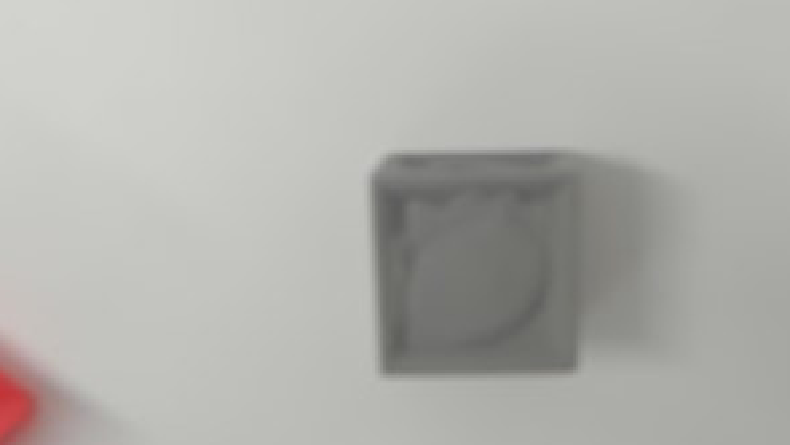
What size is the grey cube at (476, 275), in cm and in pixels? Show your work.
True span ≈ 5.6 cm
Edges: (476, 156), (476, 371)
Span in the image = 371 - 156 = 215 px
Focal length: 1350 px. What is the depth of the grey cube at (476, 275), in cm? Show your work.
Depth = focal length * true span / span in the image = 1350 * 5.6 / 215 = 35.2 cm
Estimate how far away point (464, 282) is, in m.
0.357
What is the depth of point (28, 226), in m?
0.406
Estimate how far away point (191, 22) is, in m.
0.389
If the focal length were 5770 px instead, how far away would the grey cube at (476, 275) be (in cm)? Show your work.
Depth = focal length * true span / span in the image = 5770 * 5.6 / 215 = 150.3 cm
